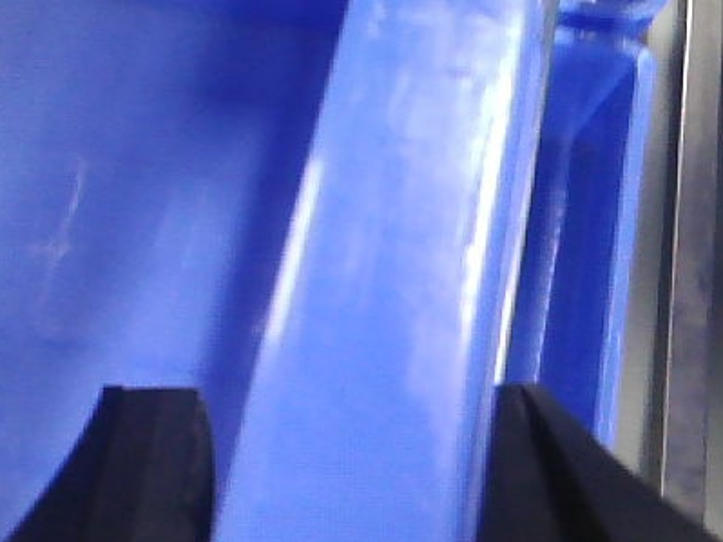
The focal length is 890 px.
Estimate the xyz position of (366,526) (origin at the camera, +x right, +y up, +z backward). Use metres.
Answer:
(0.000, -0.023, -0.084)

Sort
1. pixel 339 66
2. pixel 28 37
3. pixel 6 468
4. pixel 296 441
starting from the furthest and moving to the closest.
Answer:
pixel 28 37
pixel 6 468
pixel 339 66
pixel 296 441

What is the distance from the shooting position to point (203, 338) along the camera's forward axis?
27.4 cm

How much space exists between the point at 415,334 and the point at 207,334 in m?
0.190

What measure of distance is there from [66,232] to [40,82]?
1.95 inches

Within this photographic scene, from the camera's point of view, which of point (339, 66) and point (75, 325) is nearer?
point (339, 66)

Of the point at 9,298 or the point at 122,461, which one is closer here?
the point at 122,461

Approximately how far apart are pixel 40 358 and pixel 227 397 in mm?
59

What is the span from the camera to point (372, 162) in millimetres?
102

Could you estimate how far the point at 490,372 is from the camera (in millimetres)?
94

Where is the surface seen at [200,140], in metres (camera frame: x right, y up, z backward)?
(-0.051, 0.041, -0.281)

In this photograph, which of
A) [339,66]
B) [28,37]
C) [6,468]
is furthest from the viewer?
[28,37]

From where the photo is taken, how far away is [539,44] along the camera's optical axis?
0.381 ft

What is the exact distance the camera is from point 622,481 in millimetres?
92

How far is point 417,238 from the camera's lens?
0.322 ft

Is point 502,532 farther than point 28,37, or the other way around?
point 28,37

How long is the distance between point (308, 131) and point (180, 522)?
0.220 metres

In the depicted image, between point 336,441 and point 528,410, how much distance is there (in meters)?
0.030

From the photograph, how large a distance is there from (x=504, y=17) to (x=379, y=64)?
1.7 centimetres

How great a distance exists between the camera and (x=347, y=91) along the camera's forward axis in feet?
0.351

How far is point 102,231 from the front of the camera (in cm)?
27.4

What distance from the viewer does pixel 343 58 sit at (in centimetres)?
11.0

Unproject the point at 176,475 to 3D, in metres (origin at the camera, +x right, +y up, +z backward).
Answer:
(-0.019, -0.021, -0.093)
